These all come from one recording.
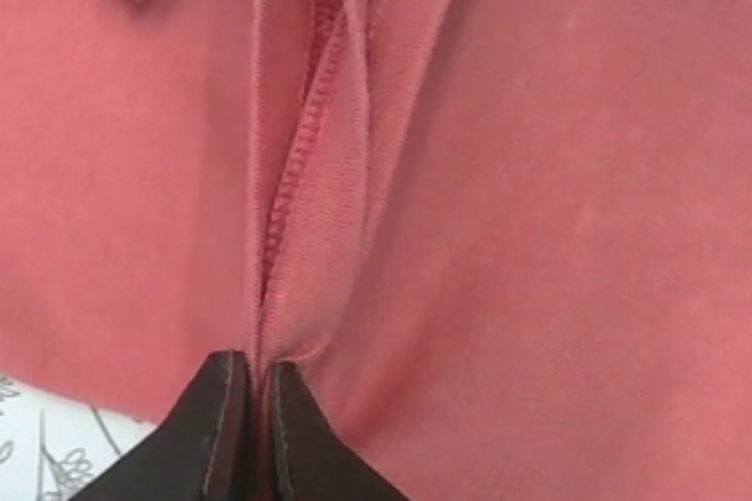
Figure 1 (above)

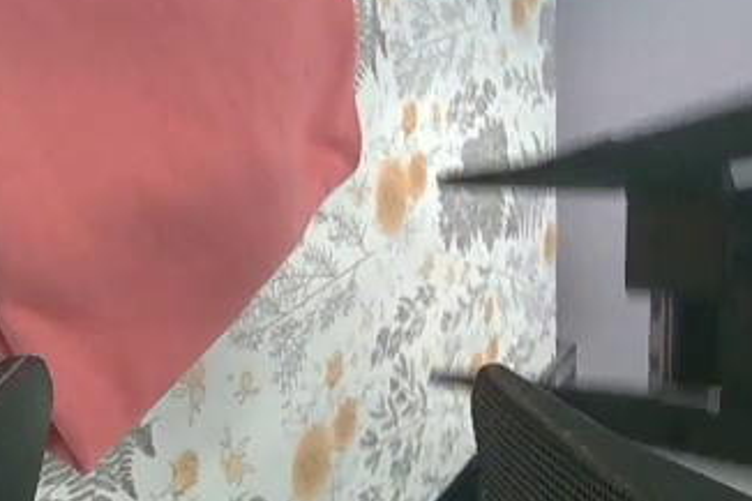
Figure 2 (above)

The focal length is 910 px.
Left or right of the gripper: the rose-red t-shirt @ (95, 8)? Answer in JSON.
{"answer": "left"}

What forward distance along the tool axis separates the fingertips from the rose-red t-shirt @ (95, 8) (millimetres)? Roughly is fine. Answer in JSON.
{"answer_mm": 175}

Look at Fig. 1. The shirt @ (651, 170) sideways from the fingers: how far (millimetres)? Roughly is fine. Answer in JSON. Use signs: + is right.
{"right_mm": 79}

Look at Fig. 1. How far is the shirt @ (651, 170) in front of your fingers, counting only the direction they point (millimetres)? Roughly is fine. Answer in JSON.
{"answer_mm": 49}

